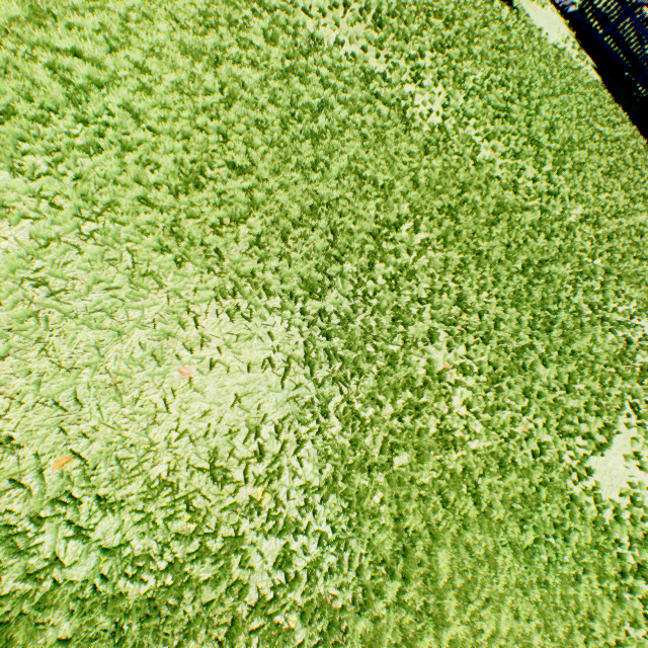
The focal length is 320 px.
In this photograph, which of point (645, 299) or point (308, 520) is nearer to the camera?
point (308, 520)

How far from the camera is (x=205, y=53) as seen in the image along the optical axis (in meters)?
3.00

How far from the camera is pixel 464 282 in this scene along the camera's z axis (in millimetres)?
3691

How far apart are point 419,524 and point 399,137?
415 centimetres

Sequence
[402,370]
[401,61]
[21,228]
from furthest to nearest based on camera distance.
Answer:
[401,61], [402,370], [21,228]

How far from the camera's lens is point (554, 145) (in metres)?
6.43

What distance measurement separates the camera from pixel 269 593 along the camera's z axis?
193 cm

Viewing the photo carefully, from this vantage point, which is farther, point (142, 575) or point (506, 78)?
point (506, 78)

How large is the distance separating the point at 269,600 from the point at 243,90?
159 inches

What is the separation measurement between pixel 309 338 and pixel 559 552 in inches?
119

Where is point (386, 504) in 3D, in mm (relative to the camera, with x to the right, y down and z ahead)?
(456, 1324, 2373)

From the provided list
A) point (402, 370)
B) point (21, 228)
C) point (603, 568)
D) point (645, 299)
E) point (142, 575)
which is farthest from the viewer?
point (645, 299)

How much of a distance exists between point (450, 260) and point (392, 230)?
0.79 metres

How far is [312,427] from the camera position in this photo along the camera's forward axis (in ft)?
7.70

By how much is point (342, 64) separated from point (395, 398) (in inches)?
158

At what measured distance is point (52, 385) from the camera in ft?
5.86

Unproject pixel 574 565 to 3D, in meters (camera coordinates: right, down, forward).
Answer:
(2.36, 2.27, 3.04)

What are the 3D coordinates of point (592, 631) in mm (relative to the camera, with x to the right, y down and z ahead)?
(2397, 2740, 2889)

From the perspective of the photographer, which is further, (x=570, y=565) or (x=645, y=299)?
(x=645, y=299)

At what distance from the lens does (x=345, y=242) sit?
3035 millimetres

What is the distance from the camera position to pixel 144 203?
2.28m

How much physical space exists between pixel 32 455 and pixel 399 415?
235cm

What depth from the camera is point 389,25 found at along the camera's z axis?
4.89 m
